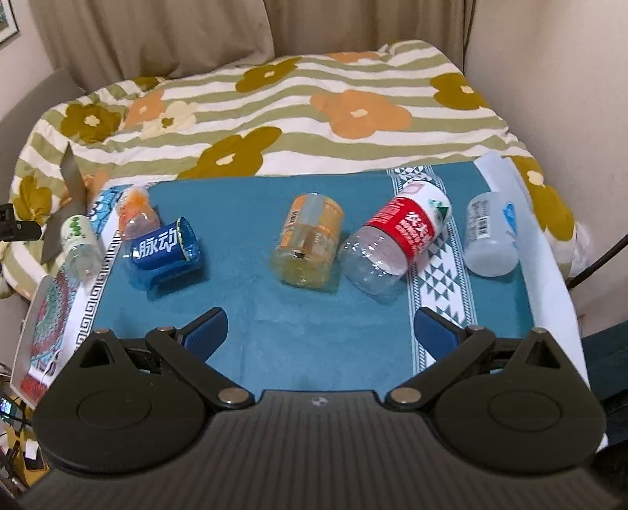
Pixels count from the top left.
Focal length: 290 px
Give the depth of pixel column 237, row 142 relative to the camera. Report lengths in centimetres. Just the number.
74.6
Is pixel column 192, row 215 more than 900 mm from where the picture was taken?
no
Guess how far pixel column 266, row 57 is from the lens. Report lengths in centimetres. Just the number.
109.2
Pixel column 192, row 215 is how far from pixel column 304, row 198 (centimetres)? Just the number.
18.3
